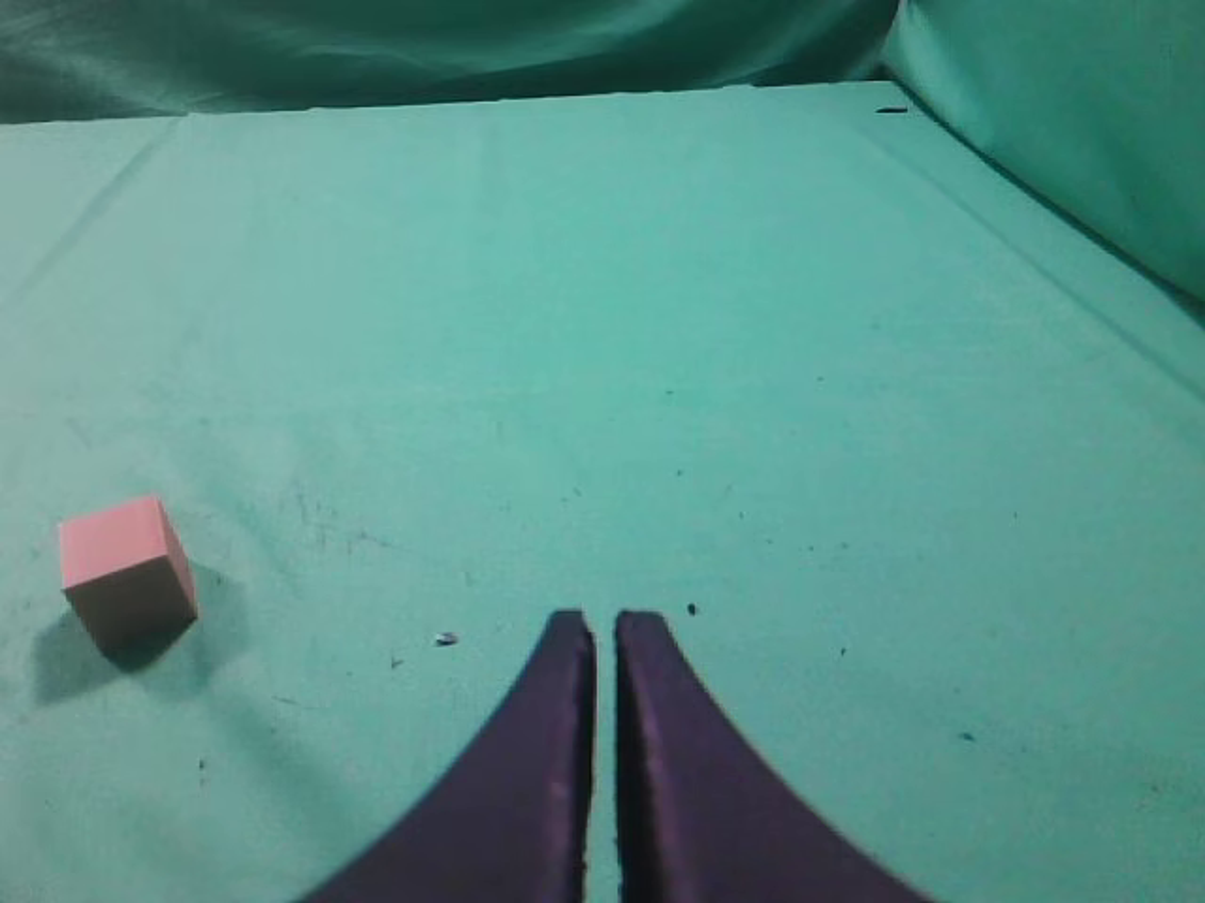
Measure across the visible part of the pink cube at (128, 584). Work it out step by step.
Actual span ≈ 4.2 cm
Endpoints: (105, 509), (144, 635)
Span in pixels = √((144 - 105)² + (635 - 509)²) = 132 px
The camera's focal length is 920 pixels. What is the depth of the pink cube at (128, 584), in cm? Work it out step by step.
Depth = focal length × actual span / span in pixels = 920 × 4.2 / 132 = 29.3 cm
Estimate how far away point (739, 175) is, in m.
0.540
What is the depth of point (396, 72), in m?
0.668
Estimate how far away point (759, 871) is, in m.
0.066
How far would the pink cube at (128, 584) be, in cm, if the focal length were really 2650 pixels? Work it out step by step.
Depth = focal length × actual span / span in pixels = 2650 × 4.2 / 132 = 84.3 cm
